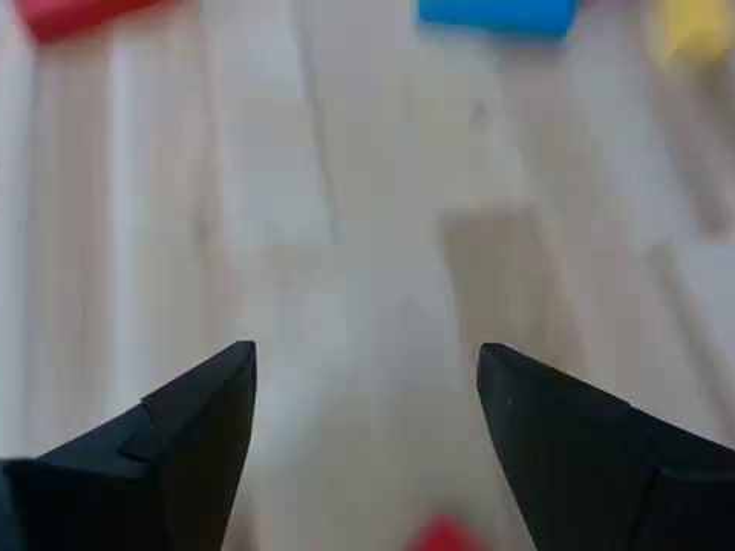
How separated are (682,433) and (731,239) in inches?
7.94

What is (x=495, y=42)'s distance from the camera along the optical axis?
25.3 cm

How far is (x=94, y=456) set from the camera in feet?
0.181

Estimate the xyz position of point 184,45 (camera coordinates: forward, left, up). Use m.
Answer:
(0.227, 0.087, 0.109)

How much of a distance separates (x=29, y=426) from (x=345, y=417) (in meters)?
0.111

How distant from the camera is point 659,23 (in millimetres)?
270

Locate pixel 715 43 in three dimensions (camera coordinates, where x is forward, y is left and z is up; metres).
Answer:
(0.255, -0.168, 0.113)

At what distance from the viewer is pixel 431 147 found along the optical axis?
22.6 centimetres

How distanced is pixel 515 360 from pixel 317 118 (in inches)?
6.36

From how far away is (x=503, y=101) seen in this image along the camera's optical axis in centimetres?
24.0

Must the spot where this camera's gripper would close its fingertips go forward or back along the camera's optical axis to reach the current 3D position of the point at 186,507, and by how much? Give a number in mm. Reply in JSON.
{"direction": "back", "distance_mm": 46}

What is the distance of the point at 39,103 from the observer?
0.207 metres

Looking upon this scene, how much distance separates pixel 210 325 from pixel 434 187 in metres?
0.111

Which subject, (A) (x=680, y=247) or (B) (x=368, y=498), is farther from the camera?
(A) (x=680, y=247)

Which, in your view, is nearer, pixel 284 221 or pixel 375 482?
pixel 375 482

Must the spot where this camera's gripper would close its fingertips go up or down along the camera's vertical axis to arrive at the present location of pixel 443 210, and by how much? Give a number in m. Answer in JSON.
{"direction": "up", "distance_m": 0.048}

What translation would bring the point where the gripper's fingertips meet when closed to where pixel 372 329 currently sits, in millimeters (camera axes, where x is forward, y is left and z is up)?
(83, -1, -1)

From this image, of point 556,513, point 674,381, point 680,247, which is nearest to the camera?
point 556,513

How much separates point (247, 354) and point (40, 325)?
126 millimetres

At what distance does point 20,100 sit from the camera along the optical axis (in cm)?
20.6

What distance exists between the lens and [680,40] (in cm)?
25.5

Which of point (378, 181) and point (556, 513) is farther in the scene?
point (378, 181)

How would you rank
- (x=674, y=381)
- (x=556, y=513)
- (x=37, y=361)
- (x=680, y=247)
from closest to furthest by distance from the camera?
(x=556, y=513), (x=37, y=361), (x=674, y=381), (x=680, y=247)

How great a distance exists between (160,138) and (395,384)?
14.4 centimetres

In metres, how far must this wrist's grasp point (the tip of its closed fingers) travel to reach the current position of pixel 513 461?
0.034

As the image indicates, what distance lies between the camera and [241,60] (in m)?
0.229

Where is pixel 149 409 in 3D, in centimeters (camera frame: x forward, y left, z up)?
(6.9, 3.2, -1.9)
